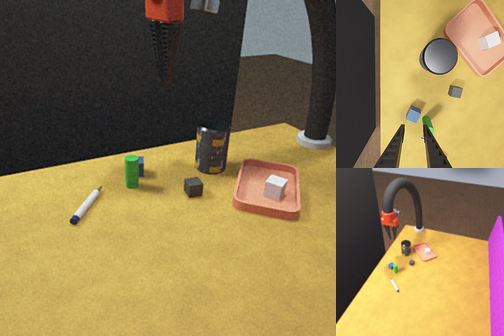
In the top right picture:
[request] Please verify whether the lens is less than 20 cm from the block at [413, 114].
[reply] nope
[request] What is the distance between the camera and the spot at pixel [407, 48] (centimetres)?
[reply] Roughly 31.5 cm from the viewpoint.
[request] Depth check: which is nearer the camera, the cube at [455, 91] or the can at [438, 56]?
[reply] The can sits closer.
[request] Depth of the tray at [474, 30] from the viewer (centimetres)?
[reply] Looks like 31.6 cm.
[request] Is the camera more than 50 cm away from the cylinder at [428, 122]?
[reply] nope
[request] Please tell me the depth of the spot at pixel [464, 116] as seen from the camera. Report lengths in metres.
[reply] About 0.369 m from the camera.
